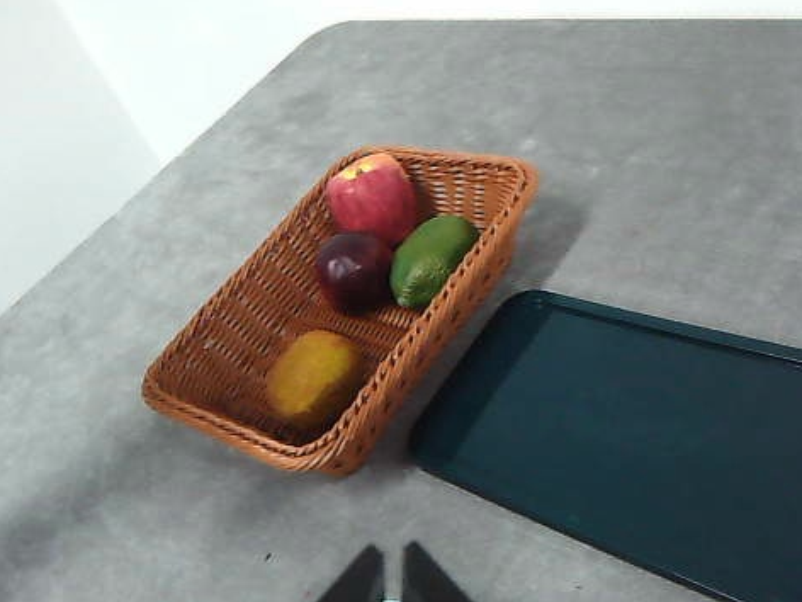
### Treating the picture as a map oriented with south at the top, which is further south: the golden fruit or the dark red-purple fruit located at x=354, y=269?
the dark red-purple fruit

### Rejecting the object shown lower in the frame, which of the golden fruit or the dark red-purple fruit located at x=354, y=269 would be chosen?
the dark red-purple fruit

